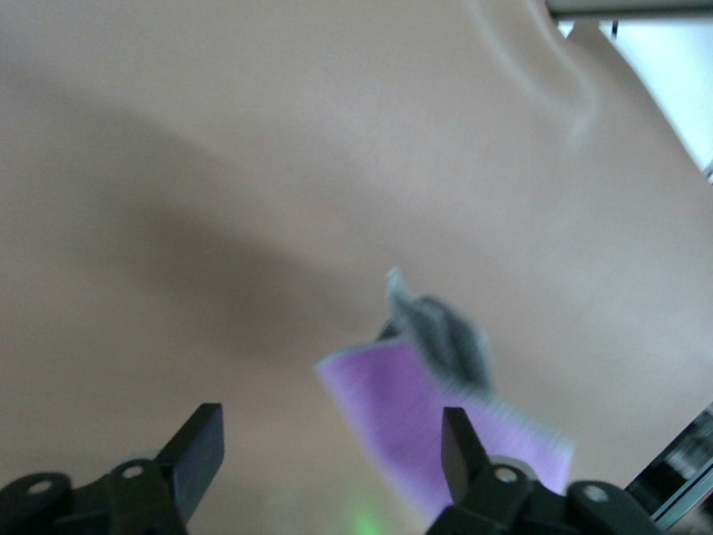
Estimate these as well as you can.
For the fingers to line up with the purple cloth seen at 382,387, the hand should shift 24 millimetres to the right.
